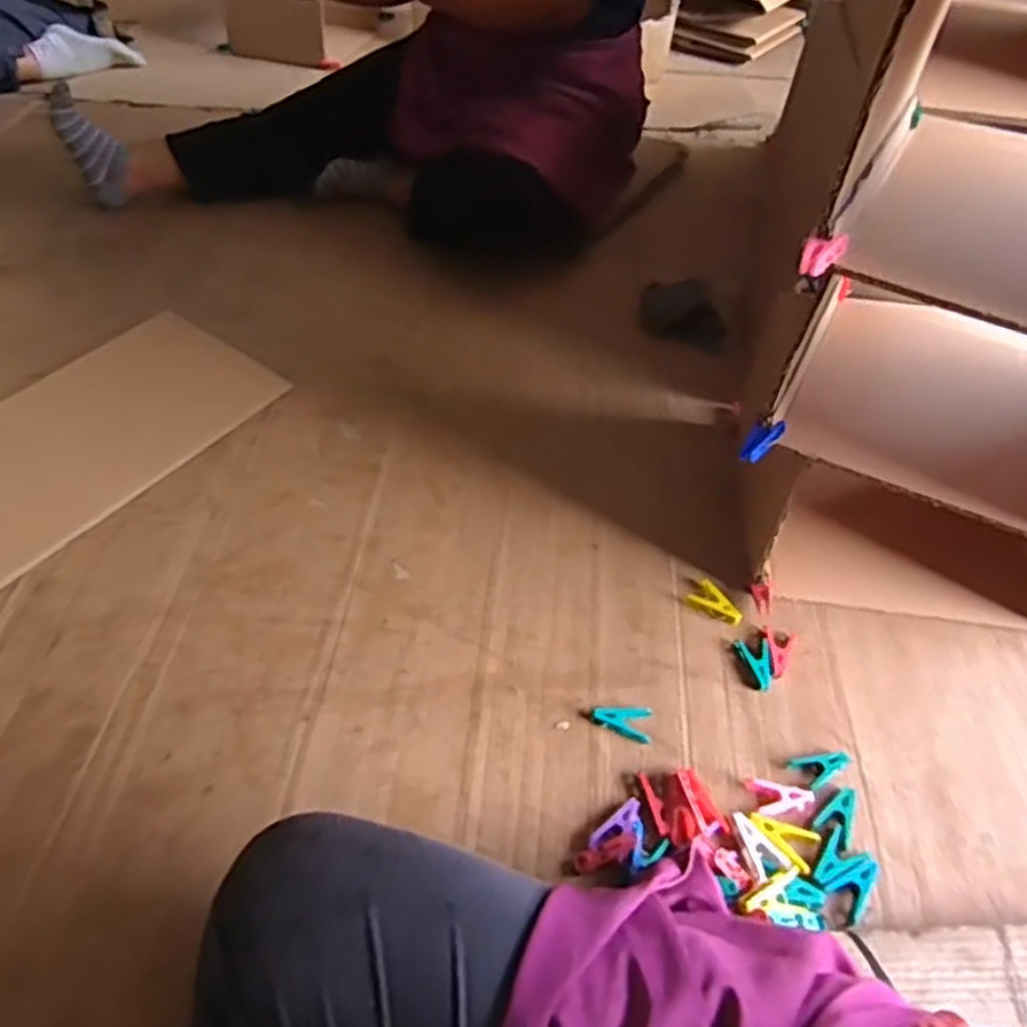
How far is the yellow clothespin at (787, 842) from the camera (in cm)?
66.0
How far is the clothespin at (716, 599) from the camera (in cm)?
82.1
